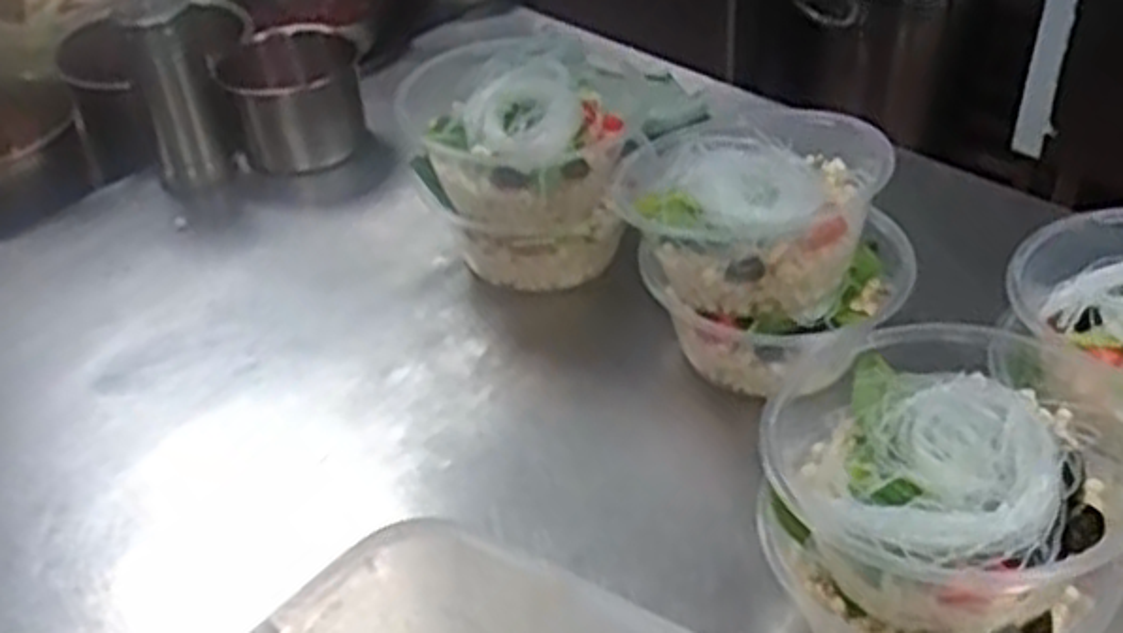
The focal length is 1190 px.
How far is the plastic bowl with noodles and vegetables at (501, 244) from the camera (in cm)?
83.2
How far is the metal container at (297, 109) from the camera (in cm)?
100.7
